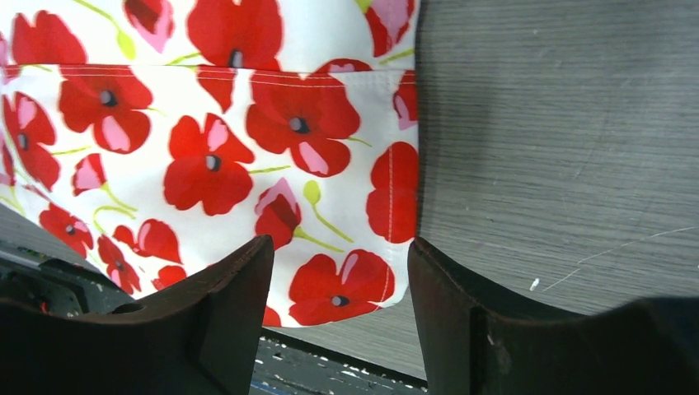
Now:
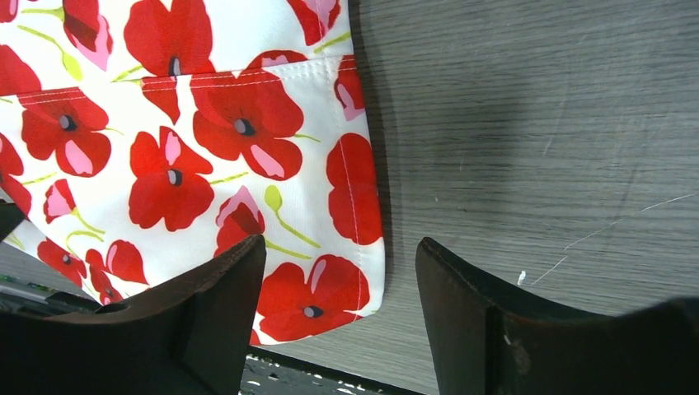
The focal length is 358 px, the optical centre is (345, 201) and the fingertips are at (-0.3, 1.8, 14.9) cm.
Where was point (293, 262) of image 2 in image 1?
[327, 254]
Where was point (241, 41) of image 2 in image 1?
[313, 46]
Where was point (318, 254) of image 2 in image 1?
[351, 248]
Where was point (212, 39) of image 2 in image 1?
[281, 39]
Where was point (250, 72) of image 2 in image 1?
[317, 76]
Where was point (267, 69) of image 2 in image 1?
[334, 75]
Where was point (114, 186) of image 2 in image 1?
[149, 165]
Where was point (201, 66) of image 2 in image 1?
[265, 63]
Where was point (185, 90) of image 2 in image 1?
[244, 82]
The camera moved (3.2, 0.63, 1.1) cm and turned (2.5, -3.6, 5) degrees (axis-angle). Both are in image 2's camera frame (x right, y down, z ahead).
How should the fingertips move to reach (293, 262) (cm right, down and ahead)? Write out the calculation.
Match in image 1: (327, 254)
Lens distortion: small
Without the rotation = (327, 254) rotated by (-2.5, 3.6, -5) degrees = (355, 270)
Disparity in x = 355 - 293 = 62 px
Pixels from centre = 355 - 345 = 10 px
Depth = (focal length * move right - pixels from centre * move ahead) / disparity = (358 * 3.2 - 10 * 1.1) / 62 = (1145.6 - 11) / 62 = 1134.6 / 62 = 18.3 cm
Right of the camera = (x - centre x) * depth / focal length = (293 - 345) * 18.3 / 358 = -2.7 cm
Down from the camera = (y - centre y) * depth / focal length = (262 - 201) * 18.3 / 358 = 3.1 cm
From the fingertips = (right, down, depth) - fingertips = (-2.7, 3.1, 18.3) - (-0.3, 1.8, 14.9) = (-2.4, 1.3, 3.4) cm
Is that point where the fingertips would close? no
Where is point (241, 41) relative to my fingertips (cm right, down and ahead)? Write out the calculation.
Match in image 1: (313, 46)
Lens distortion: small
Without the rotation = (313, 46) rotated by (-2.5, 3.6, -5) degrees = (324, 67)
Disparity in x = 324 - 241 = 83 px
Pixels from centre = 324 - 345 = -21 px
Depth = (focal length * move right - pixels from centre * move ahead) / disparity = (358 * 3.2 - (-21) * 1.1) / 83 = (1145.6 - (-23.1)) / 83 = 1168.7 / 83 = 14.1 cm
Right of the camera = (x - centre x) * depth / focal length = (241 - 345) * 14.1 / 358 = -4.1 cm
Down from the camera = (y - centre y) * depth / focal length = (41 - 201) * 14.1 / 358 = -6.3 cm
From the fingertips = (right, down, depth) - fingertips = (-4.1, -6.3, 14.1) - (-0.3, 1.8, 14.9) = (-3.8, -8.1, -0.8) cm
Is that point where the fingertips would close? no
